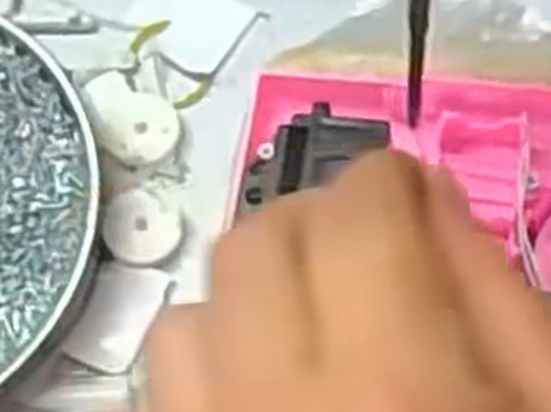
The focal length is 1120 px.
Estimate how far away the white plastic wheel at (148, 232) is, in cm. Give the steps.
Edges: (101, 229), (184, 229)
True size ~ 2.4 cm
Apparent size = 184 - 101 = 83 px
Distance = focal length * true size / apparent size = 1120 * 2.4 / 83 = 32.4 cm
